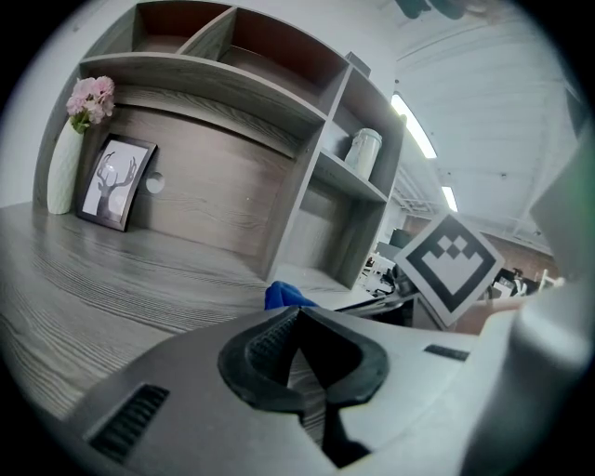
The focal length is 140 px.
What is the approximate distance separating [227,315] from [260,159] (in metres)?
0.329

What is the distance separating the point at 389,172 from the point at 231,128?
0.432 metres

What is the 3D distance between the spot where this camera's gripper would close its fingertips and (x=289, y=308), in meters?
0.016

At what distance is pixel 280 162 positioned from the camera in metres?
0.330

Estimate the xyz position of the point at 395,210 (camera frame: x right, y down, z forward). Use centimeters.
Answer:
(342.8, -93.7, 420.5)

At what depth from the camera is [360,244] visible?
389 mm

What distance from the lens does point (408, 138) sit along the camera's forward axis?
68.50 inches

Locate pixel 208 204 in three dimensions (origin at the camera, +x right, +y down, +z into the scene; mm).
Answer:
(-205, -77, 295)

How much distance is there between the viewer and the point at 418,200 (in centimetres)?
341.8

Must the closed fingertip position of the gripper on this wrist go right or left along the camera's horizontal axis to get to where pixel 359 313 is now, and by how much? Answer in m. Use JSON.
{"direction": "right", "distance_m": 0.051}

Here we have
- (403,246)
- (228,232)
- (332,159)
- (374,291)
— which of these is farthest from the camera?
(374,291)

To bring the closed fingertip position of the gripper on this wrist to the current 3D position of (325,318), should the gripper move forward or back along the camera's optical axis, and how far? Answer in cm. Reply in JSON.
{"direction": "back", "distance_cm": 2.9}

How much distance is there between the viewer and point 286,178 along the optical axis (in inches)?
12.74

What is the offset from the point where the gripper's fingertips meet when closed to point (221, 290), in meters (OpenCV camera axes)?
(-0.118, 0.025, 0.077)

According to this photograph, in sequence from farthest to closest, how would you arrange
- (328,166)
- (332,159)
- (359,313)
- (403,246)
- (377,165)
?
(403,246)
(377,165)
(328,166)
(332,159)
(359,313)

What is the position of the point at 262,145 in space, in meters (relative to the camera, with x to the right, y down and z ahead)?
(-0.081, -0.224, 0.300)

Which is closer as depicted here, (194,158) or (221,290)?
(221,290)

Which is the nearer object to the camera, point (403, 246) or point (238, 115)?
point (238, 115)

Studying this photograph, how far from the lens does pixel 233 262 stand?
28.8 centimetres

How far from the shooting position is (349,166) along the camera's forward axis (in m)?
0.263

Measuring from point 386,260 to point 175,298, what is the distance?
8.528 ft

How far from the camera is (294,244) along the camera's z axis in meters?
0.408

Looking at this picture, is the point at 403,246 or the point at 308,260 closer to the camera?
the point at 308,260

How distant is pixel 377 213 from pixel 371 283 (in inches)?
135.30

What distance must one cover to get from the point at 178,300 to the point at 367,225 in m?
0.443

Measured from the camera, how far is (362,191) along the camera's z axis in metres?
0.348

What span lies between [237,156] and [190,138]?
0.398 ft
